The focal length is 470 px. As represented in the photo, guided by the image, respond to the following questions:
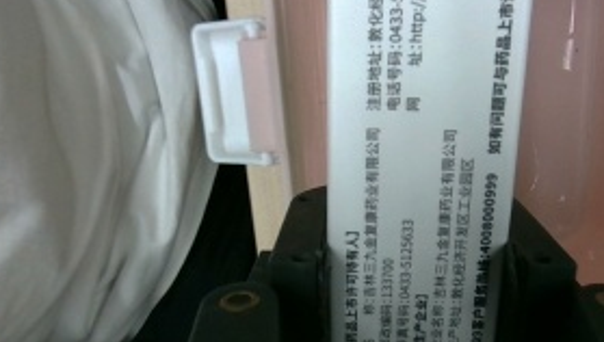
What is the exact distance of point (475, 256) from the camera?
0.08 metres

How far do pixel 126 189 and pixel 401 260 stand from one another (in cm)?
25.4

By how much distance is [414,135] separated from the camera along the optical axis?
76 millimetres

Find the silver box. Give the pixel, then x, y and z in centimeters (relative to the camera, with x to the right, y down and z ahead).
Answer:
(410,195), at (1.8, 0.4, 7.8)

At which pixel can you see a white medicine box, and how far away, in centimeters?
[410, 130], 7.6 centimeters

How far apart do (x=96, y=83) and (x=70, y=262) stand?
0.10 metres

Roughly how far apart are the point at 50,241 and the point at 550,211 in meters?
0.28

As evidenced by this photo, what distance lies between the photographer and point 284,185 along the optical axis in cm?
14.4

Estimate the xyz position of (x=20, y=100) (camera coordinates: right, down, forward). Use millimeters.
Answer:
(-136, -34, 248)

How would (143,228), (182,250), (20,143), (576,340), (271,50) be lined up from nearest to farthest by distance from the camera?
(576,340) → (271,50) → (20,143) → (143,228) → (182,250)

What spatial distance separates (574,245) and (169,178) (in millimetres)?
249

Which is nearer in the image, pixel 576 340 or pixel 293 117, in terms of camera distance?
pixel 576 340

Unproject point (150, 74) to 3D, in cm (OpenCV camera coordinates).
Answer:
(-8.9, -5.7, 29.6)

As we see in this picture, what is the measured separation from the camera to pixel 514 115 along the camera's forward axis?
2.85 inches

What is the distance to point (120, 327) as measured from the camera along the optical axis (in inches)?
13.59

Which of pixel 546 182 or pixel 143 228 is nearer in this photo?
pixel 546 182

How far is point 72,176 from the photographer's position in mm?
275

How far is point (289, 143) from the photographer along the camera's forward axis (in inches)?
5.61

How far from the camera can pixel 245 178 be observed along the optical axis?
347 mm
